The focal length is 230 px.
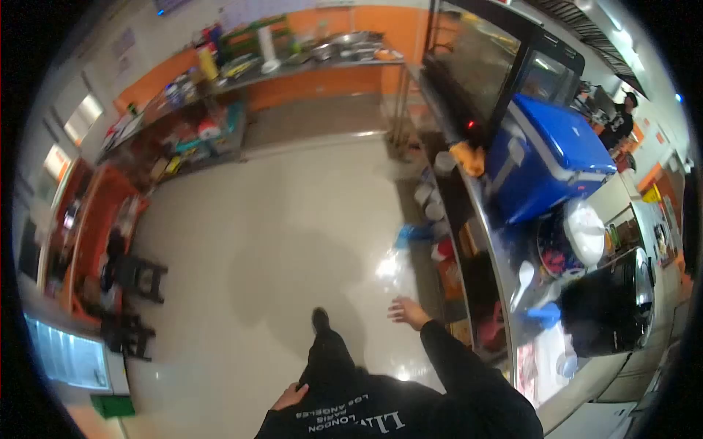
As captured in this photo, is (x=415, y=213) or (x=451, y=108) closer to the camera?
(x=451, y=108)

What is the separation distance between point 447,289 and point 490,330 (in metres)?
0.518

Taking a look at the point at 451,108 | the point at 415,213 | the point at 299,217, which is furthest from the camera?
the point at 299,217

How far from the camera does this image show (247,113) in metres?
1.671

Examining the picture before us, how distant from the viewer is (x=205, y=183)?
178.7cm

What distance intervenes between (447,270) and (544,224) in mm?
819

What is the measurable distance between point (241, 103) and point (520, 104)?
1.941 meters

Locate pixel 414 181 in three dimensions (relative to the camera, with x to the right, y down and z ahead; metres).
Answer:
(0.440, -0.319, 1.668)

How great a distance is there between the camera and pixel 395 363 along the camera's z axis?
51.80 inches

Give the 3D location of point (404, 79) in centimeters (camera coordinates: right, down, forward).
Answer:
(34.6, -103.8, 135.8)

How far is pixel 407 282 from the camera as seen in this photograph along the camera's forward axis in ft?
5.155

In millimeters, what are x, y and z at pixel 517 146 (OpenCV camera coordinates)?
(508, -242, 546)

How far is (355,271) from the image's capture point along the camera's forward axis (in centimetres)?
177.1

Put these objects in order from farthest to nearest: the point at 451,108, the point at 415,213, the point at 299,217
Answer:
the point at 299,217 > the point at 415,213 > the point at 451,108

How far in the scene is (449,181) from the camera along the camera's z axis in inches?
44.89

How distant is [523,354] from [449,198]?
0.860 m

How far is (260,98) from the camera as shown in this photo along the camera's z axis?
160.0cm

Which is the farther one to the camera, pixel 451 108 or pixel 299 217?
pixel 299 217

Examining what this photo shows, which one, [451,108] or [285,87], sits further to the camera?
[285,87]

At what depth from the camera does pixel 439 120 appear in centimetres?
101.4

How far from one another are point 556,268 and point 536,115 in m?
0.551

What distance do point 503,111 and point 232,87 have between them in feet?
6.027

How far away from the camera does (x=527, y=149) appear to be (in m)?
0.512
